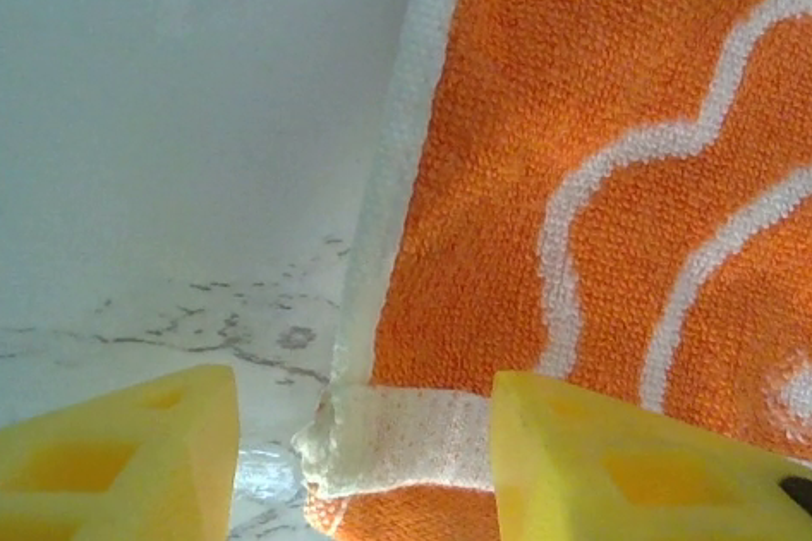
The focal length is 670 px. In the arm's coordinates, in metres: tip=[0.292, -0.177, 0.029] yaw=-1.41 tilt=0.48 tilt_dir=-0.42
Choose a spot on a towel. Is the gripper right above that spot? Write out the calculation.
Towel: at (672, 95)
Going straight down, the gripper lands at: (339, 363)
Offset right in the image ≈ 0.056 m
Offset up in the image ≈ 0.045 m
Image right, in the arm's axes = (cos(yaw), sin(yaw)) = (cos(-1.41), sin(-1.41)) = (0.160, -0.987)
Image up, in the arm's axes = (-sin(yaw), cos(yaw)) = (0.987, 0.160)
Move = offset right × image right + offset up × image up = 0.056 × (0.160, -0.987) + 0.045 × (0.987, 0.160) = (0.053, -0.048) m
Goal = tip + move = (0.292, -0.177) + (0.053, -0.048) = (0.345, -0.225) m
Distance to move = √(0.053² + (-0.048)²) = 0.072 m
Lined up (within 0.02 m)? 0.072 ≥ 0.02, so no
